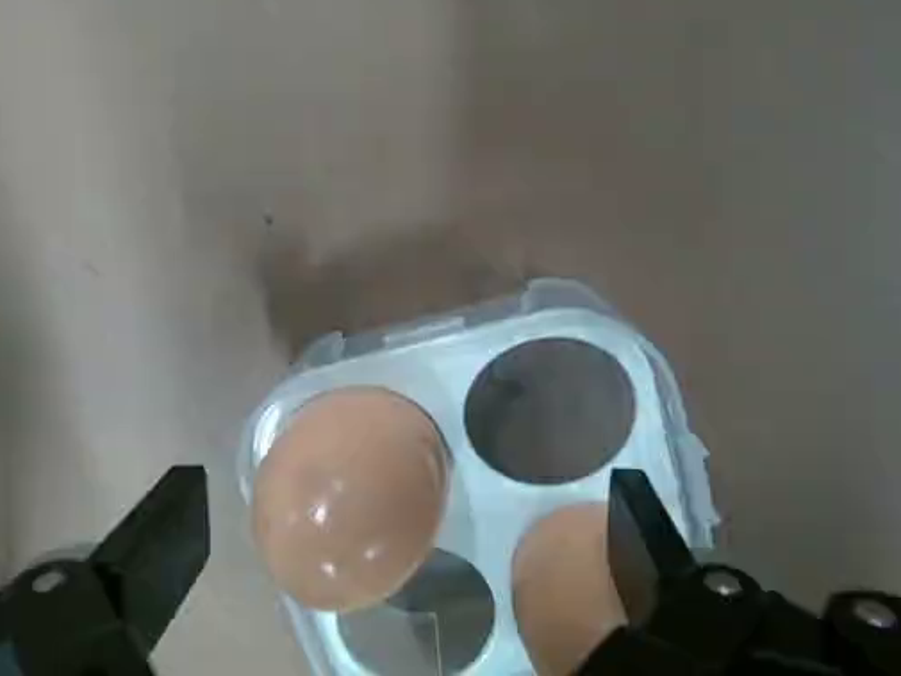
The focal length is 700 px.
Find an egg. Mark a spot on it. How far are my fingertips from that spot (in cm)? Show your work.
Where the fingertips would meet: at (412, 482), depth ≈ 15.6 cm
Egg: at (352, 480), depth ≈ 14.1 cm
Forward = object depth - fingertip depth = 14.1 - 15.6 = -1.5 cm
Right of the fingertips ≈ -1.2 cm
Down from the fingertips ≈ -0.5 cm
Distance = √(forward² + right² + down²) = √((-1.5)² + (-1.2)² + (-0.5)²) = 2.0 cm
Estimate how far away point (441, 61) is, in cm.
17.5
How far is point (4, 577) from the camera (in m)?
0.21
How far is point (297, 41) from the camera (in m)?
0.17
